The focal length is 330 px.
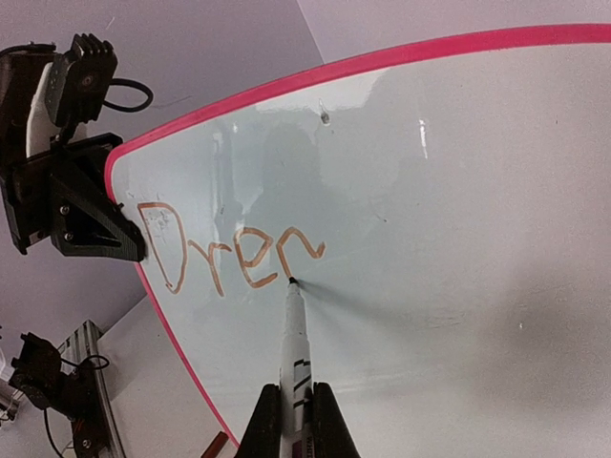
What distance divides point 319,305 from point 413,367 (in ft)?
0.171

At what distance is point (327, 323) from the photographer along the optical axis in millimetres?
144

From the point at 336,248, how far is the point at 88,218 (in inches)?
6.73

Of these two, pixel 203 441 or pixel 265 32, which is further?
pixel 265 32

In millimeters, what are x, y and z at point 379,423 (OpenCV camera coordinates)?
(44, 106, 156)

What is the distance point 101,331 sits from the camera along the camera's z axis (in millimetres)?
582

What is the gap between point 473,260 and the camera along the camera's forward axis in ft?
0.340

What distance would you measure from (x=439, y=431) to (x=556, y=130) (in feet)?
0.499

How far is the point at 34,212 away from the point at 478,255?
0.821 ft

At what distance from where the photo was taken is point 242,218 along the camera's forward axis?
0.140m

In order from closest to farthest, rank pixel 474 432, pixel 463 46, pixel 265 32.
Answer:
pixel 463 46 < pixel 474 432 < pixel 265 32

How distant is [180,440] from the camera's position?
33.2 centimetres

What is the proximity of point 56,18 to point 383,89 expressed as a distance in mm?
596

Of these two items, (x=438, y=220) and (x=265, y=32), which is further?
(x=265, y=32)

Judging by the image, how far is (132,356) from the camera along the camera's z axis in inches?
18.98

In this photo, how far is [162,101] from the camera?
0.535 m

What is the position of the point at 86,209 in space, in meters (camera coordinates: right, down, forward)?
(-0.130, -0.013, 0.173)

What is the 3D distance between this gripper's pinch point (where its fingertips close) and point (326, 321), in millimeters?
51

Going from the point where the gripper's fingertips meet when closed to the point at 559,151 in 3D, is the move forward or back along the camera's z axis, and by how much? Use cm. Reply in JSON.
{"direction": "back", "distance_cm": 1.7}

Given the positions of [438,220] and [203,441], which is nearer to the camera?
[438,220]

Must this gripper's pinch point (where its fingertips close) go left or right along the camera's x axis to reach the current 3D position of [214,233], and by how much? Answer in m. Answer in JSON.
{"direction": "left", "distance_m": 0.042}

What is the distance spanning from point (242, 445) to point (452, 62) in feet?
0.381

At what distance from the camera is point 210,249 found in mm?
157

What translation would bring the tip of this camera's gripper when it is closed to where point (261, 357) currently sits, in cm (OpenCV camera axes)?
(-2.4, 2.1, 8.1)

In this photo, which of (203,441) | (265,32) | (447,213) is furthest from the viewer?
(265,32)

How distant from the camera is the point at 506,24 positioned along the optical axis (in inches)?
13.61

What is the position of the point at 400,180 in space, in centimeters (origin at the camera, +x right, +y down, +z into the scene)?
(3.3, -1.6, 10.4)
